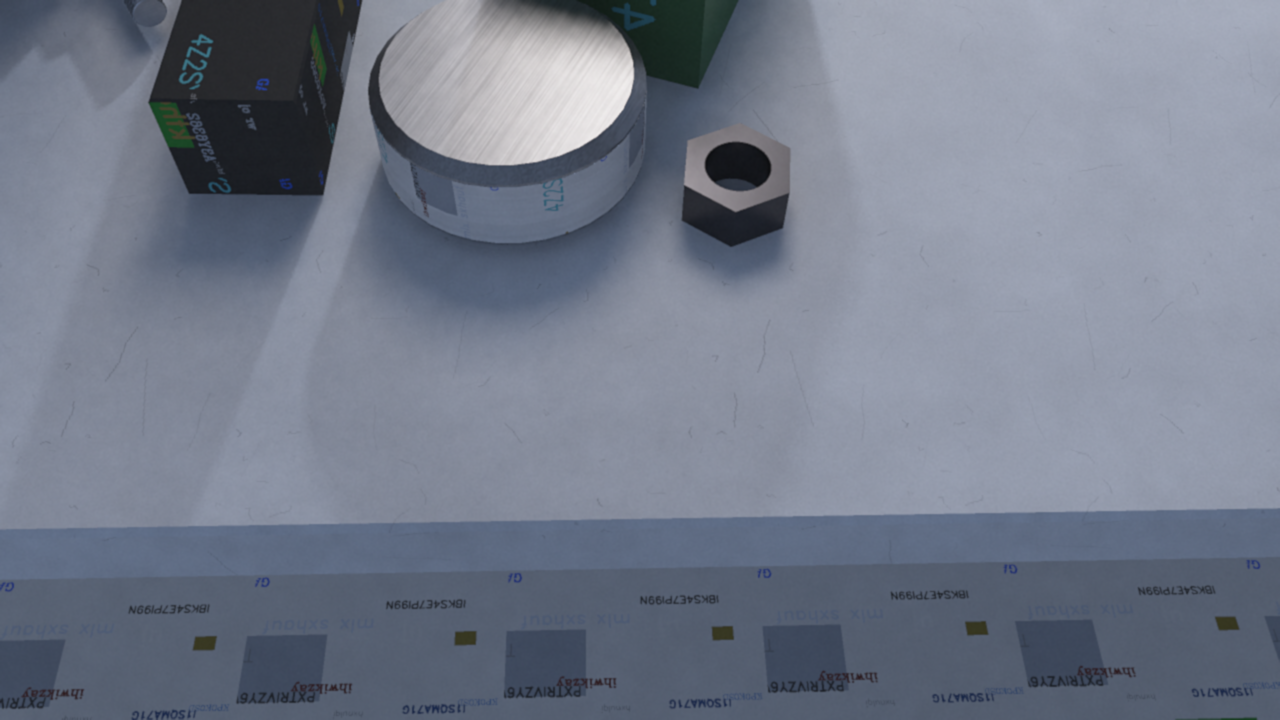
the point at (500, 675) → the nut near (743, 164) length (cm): 89.8
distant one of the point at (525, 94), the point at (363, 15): point at (363, 15)
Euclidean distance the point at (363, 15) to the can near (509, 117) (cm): 11.0
